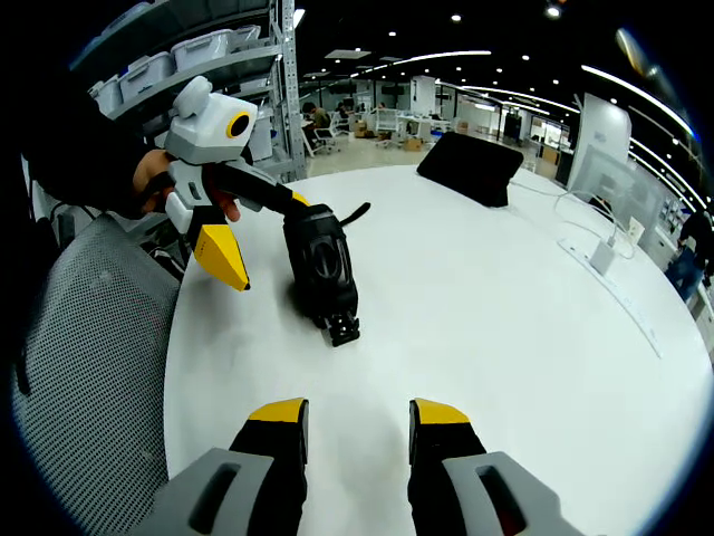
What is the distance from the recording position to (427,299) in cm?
21.7

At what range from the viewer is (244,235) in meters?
0.325

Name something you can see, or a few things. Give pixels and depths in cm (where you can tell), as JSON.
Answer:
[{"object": "tape measure", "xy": [320, 261], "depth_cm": 17.8}, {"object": "end hook", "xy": [345, 326], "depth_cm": 18.6}, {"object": "grey mesh chair", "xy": [89, 370]}]

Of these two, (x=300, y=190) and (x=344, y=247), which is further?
(x=300, y=190)

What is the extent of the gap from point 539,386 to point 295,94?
1125 mm

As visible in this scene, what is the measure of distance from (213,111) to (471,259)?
0.982 feet

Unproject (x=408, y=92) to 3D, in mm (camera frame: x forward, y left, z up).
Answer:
(4241, -1208, 4627)

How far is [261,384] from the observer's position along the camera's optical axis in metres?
0.160

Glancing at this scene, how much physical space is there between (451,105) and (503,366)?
608.7cm

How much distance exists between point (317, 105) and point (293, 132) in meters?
4.941

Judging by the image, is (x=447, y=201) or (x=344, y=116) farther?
(x=344, y=116)

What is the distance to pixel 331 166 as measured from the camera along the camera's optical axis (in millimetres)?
2786

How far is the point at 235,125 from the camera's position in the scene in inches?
5.76

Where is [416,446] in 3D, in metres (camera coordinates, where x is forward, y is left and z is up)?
(0.070, -0.021, -0.060)

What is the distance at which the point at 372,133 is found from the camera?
3.900 meters

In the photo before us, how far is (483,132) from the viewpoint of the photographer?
419.1 cm

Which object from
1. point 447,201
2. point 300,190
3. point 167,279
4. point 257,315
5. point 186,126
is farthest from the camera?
point 300,190

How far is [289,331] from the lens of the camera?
197 mm
